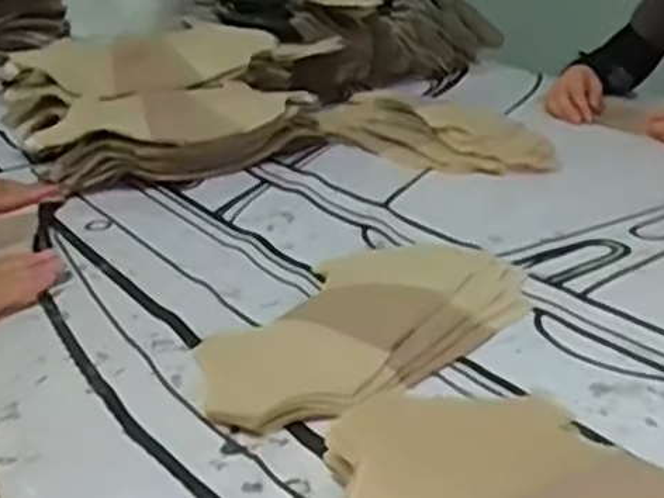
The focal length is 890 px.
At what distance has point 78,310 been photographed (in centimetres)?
77.7

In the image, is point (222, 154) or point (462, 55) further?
point (462, 55)

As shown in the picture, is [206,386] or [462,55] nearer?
[206,386]

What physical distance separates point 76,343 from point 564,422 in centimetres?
39.8

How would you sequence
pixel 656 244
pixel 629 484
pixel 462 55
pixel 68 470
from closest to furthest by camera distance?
pixel 629 484 → pixel 68 470 → pixel 656 244 → pixel 462 55

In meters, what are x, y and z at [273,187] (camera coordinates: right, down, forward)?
(-0.070, -0.073, 1.059)

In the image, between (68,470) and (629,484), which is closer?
(629,484)

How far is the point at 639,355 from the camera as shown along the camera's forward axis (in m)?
0.69

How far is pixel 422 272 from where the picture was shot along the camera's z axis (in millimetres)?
799

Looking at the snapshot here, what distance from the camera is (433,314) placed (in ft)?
2.34

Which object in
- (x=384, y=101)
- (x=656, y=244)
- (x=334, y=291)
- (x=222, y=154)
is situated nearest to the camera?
(x=334, y=291)

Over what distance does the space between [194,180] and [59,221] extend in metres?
0.18

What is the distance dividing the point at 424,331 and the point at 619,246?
28.7cm

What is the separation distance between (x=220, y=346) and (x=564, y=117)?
0.81 metres

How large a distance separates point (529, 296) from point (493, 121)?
17.15 inches

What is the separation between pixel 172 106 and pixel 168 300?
454 mm

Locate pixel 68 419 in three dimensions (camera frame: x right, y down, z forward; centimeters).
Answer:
(-18.2, 11.8, 60.8)

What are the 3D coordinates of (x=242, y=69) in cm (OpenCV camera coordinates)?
(-12.4, -24.9, 123.0)

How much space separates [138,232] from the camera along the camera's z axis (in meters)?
0.97

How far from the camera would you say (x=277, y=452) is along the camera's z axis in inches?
21.71

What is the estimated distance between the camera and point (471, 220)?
3.062 ft

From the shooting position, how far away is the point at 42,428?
603 millimetres

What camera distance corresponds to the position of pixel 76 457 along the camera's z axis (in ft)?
1.86
